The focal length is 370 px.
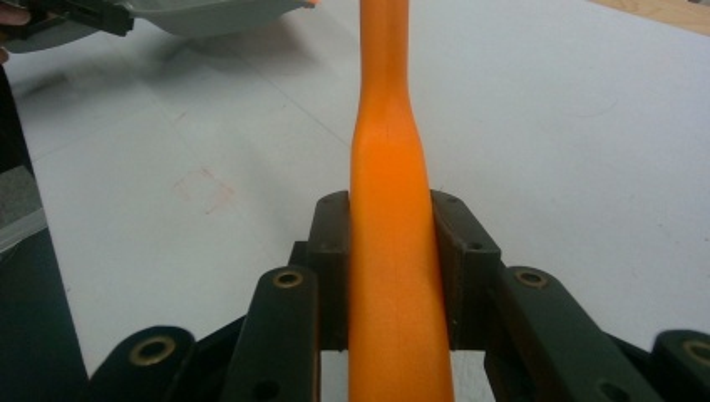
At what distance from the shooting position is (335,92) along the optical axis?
0.309 metres

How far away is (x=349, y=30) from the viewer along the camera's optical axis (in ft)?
1.211

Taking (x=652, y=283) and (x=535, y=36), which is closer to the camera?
(x=652, y=283)

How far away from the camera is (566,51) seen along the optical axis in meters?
0.313

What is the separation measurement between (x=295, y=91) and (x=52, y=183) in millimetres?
201

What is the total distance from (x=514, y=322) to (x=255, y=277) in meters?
0.171

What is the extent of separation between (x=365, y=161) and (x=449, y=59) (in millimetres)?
260

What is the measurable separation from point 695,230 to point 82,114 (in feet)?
1.515

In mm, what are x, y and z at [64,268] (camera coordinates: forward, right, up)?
(226, -181, -43)

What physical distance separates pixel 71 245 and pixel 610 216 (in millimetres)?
337

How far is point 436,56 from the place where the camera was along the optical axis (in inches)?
12.87

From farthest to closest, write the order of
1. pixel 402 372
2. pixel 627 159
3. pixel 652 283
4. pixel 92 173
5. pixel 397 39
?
1. pixel 92 173
2. pixel 627 159
3. pixel 652 283
4. pixel 397 39
5. pixel 402 372

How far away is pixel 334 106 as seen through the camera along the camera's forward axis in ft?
0.976

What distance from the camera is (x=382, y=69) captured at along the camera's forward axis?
117mm

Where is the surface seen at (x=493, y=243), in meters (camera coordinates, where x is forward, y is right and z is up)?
(0.078, 0.030, -0.009)

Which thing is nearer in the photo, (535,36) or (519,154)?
(519,154)

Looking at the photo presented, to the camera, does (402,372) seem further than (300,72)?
No

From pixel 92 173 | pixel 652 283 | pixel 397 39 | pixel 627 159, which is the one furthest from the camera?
pixel 92 173

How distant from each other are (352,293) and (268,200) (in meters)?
0.173

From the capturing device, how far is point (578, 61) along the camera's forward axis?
0.993 ft

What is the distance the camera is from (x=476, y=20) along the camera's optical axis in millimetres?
357

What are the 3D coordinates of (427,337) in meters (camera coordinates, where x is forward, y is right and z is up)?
(0.075, 0.015, -0.028)

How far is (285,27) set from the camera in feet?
1.270
